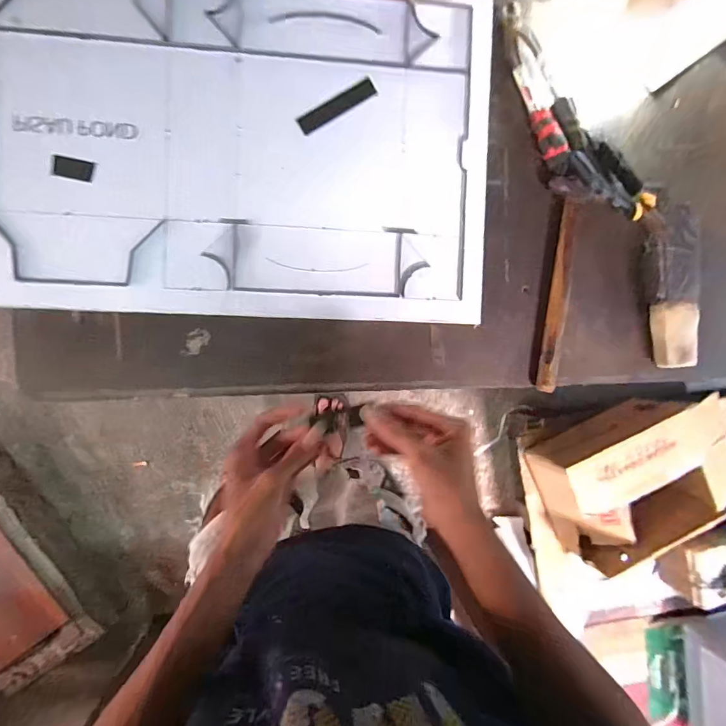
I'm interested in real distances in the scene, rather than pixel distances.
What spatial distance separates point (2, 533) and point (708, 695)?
2.045m

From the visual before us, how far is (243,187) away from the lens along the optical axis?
0.481 meters

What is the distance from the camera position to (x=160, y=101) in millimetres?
468

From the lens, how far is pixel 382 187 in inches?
20.01

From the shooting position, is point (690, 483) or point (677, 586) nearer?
point (690, 483)

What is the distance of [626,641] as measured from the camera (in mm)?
1330

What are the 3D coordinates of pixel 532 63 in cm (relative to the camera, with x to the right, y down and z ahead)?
(21.4, -38.2, 52.9)

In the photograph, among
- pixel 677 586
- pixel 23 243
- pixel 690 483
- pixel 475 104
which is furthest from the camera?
pixel 677 586

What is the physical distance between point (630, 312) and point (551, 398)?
0.967 meters

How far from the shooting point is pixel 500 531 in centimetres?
133.3

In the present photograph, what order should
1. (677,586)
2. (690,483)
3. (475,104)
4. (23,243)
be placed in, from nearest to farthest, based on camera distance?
1. (23,243)
2. (475,104)
3. (690,483)
4. (677,586)

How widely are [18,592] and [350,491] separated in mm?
1082

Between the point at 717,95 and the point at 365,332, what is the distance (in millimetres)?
554

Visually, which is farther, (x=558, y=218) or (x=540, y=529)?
(x=540, y=529)

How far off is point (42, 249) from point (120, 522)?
1060 millimetres

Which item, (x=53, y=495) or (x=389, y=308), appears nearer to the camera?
(x=389, y=308)

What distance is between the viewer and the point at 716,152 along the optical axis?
55.7 centimetres

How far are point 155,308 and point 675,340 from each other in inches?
25.77

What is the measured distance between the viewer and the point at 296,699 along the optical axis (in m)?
0.262

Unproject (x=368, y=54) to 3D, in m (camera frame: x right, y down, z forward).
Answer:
(0.006, -0.374, 0.495)

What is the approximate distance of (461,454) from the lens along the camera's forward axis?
0.383m

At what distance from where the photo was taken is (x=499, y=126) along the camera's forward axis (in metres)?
0.533

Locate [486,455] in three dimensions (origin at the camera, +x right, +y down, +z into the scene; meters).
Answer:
(0.405, 0.303, 1.393)
